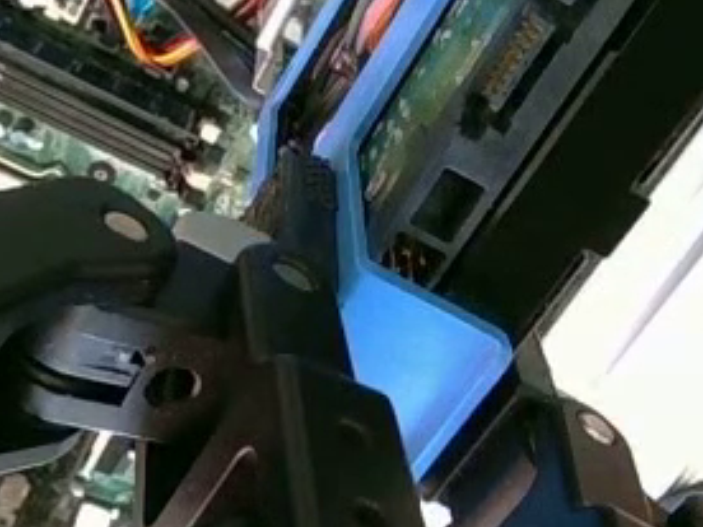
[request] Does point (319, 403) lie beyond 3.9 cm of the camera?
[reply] yes
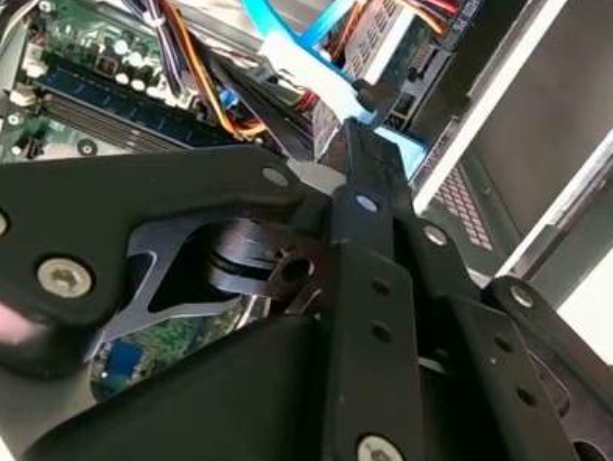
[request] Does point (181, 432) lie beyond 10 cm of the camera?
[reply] no
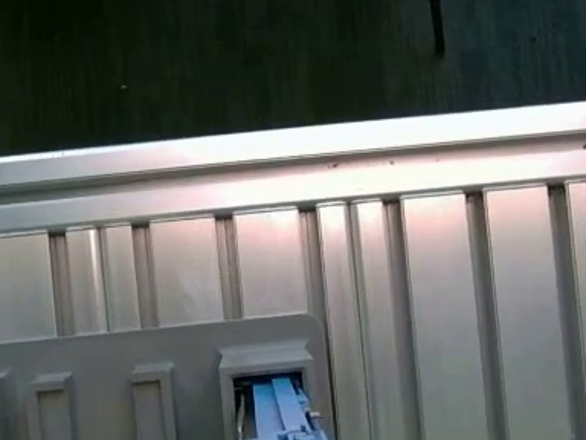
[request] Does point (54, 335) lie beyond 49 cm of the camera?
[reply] no
